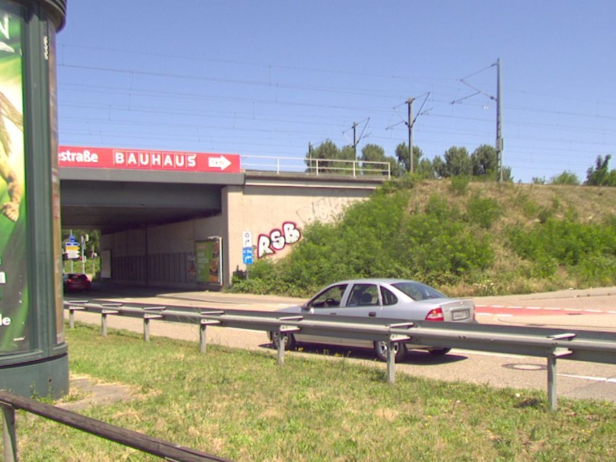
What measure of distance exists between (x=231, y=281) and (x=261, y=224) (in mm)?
3719

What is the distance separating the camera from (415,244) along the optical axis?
3040 cm

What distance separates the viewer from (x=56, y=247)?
643 cm

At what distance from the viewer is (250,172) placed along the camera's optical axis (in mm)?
36273

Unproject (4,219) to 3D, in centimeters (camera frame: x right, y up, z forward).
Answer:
(-294, 11, 583)

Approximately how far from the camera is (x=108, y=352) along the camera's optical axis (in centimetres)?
1044

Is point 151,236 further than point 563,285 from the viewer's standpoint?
Yes

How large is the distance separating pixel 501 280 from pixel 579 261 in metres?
6.28

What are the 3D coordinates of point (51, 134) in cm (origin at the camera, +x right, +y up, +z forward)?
(-271, 100, 643)

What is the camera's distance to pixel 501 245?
108 feet

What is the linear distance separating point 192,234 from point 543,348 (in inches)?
1363

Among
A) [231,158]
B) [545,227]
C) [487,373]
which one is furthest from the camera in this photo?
[545,227]

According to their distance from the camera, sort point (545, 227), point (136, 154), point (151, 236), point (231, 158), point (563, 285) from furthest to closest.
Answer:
point (151, 236) → point (545, 227) → point (231, 158) → point (136, 154) → point (563, 285)

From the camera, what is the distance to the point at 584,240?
33.8m

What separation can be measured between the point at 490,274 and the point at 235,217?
47.5ft

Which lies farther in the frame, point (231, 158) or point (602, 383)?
point (231, 158)

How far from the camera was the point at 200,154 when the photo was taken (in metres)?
34.2

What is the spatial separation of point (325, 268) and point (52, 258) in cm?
2406

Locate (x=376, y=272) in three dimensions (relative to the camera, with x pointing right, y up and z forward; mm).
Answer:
(3267, -1955, 29216)

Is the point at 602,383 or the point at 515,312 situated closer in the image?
the point at 602,383

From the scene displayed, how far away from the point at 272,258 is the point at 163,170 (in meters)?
7.93

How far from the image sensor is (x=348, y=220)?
1307 inches

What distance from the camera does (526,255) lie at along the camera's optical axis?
3177 centimetres
